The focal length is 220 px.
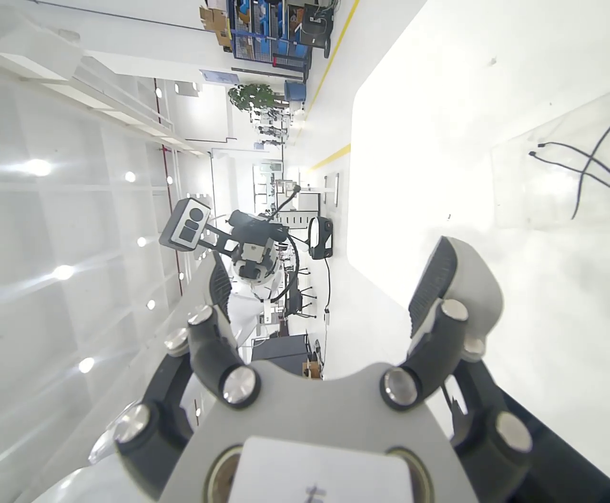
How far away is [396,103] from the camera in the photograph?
47.5 cm

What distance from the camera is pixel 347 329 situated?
9.348 feet

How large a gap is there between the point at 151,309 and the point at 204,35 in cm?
609.7

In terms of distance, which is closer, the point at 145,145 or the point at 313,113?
the point at 313,113

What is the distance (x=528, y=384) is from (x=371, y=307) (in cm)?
199.0

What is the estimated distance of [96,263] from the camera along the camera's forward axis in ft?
13.639

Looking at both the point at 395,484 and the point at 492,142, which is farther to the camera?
the point at 492,142

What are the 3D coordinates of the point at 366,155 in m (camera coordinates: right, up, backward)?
(0.129, 0.241, -0.636)

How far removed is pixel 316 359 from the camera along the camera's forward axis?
4.542m

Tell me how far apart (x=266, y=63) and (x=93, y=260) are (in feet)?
16.978

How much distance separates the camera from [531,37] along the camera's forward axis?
0.226 metres

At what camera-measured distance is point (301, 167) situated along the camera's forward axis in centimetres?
550.7

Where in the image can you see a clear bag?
(547, 190)

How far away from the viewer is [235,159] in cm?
652.7

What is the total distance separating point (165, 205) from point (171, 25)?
166.59 inches

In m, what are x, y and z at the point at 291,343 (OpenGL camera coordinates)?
(-0.749, -2.592, -5.053)

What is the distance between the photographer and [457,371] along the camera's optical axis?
0.244 feet

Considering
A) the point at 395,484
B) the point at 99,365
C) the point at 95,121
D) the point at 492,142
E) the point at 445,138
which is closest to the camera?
the point at 395,484
